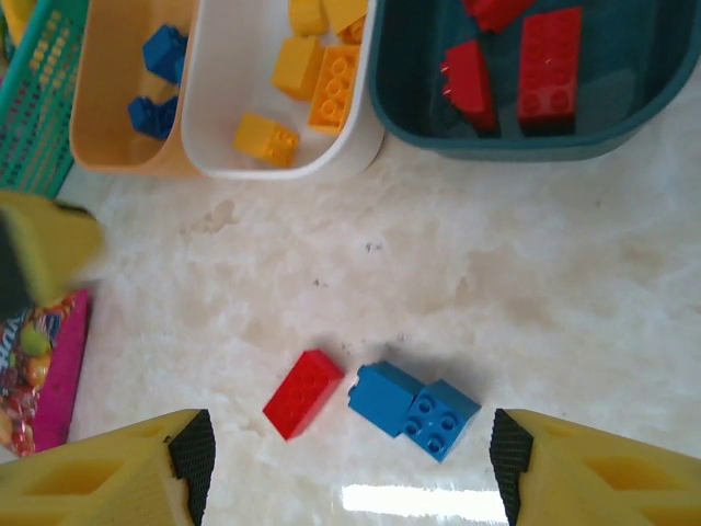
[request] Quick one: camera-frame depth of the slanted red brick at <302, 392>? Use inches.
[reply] 12.5
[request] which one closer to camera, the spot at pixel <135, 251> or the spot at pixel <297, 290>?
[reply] spot at pixel <297, 290>
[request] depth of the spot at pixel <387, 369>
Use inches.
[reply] 11.6
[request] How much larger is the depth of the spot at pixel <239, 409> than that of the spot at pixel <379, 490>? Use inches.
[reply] 2.7
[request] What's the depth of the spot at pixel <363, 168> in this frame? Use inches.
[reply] 12.7
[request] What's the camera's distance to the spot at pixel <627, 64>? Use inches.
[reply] 9.9
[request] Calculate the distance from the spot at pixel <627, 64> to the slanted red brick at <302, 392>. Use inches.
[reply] 11.7
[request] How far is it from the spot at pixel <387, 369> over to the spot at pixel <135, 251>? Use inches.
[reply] 12.6
